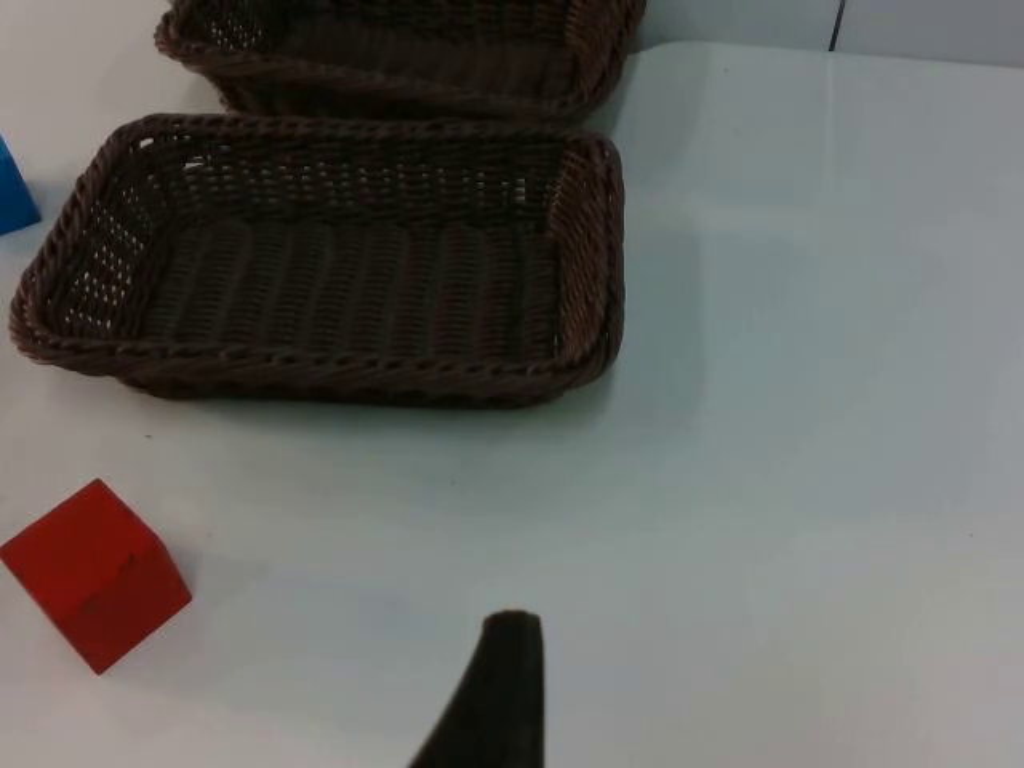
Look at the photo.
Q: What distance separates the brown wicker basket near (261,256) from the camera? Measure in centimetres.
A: 56.5 centimetres.
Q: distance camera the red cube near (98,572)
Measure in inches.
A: 15.6 inches.
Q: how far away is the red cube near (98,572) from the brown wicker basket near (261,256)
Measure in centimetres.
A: 23.0 centimetres.
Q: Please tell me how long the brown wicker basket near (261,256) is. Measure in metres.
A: 0.292 metres.
